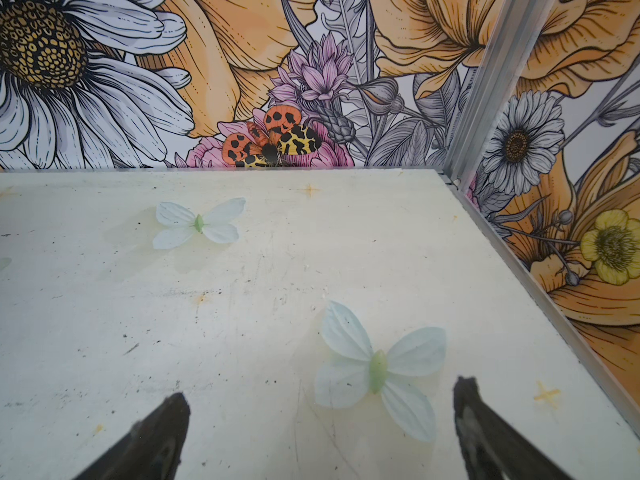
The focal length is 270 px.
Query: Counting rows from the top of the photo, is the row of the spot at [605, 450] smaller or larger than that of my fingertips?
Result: Larger.
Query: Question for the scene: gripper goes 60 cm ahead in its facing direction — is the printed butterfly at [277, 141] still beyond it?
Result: No.
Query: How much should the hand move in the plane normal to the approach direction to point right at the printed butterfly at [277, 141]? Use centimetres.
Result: left 6.4, up 4.4
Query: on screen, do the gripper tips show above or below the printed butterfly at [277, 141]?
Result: Below.
